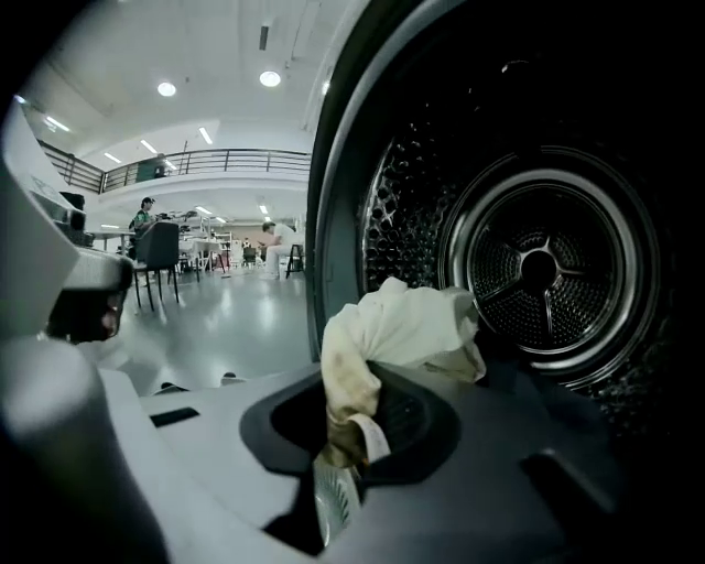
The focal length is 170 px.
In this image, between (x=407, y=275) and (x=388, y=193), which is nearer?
(x=388, y=193)

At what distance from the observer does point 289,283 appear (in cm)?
268.1

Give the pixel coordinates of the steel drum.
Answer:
(540, 270)

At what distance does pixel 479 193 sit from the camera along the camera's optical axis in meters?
0.372

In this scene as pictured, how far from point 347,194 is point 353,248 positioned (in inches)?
3.40

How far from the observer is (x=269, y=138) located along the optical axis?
409.8 cm

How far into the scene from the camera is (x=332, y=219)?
0.228 meters

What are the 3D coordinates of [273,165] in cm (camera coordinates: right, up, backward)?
(-242.3, 354.1, -433.3)

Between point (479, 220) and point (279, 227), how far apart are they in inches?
125.34

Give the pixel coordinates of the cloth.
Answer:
(402, 325)

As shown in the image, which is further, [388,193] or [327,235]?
[388,193]

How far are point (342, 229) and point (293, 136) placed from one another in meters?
6.548

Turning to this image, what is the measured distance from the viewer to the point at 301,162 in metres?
4.623

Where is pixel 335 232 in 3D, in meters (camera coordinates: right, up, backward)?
(-0.024, 0.069, -0.242)

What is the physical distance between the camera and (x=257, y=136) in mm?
3935

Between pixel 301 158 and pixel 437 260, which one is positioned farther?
pixel 301 158

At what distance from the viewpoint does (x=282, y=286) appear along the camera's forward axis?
243.0 centimetres

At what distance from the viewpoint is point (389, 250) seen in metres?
0.428

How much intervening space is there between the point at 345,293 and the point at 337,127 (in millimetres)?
235
